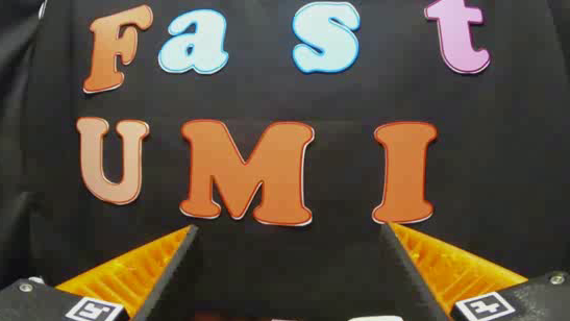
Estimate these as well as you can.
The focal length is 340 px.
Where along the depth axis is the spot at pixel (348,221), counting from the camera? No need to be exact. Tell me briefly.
About 806 mm from the camera.
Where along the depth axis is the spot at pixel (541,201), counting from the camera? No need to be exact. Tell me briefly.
About 728 mm from the camera.
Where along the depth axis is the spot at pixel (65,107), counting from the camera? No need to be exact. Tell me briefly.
About 961 mm from the camera.
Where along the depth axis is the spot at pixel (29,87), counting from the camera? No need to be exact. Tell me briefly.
About 986 mm from the camera.
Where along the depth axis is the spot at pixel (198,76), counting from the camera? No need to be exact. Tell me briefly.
About 893 mm from the camera.
